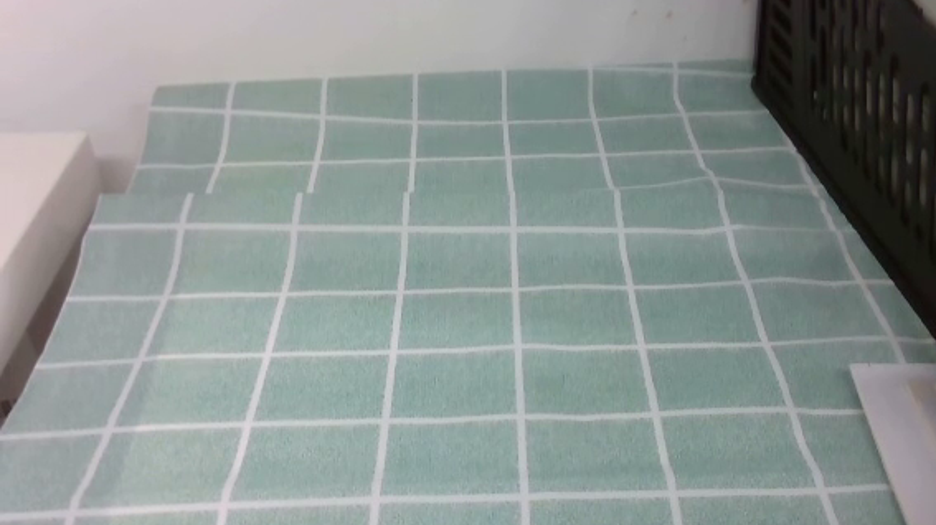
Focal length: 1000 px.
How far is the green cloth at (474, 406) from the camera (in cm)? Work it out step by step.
Physical size ≈ 30.4 cm
Edges: (17, 406), (857, 406)
Size in the image = 857 − 17 = 840 px
Distance = focal length × physical size ÷ size in the image = 1000 × 30.4 ÷ 840 = 36.2 cm
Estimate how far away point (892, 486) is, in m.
0.331
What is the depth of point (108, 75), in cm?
55.0
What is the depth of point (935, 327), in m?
0.391
